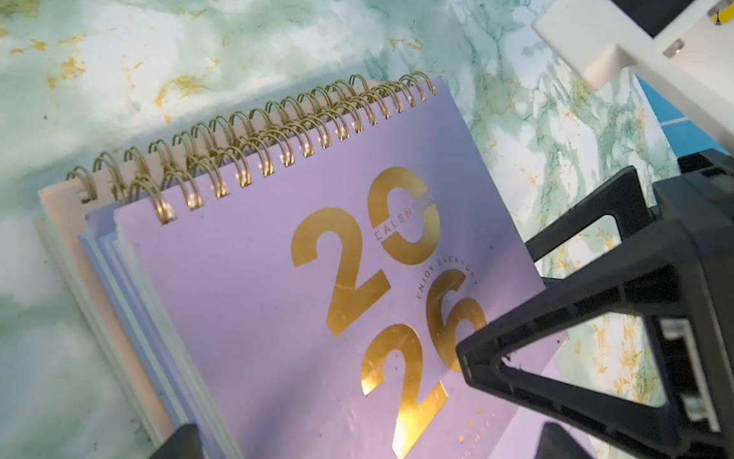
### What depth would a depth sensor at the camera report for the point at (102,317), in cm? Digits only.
12.7

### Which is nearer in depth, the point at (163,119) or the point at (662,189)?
point at (662,189)

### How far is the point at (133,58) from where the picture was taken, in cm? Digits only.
15.6

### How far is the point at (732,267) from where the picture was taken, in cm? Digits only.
9.8

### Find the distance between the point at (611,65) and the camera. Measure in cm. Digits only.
13.2

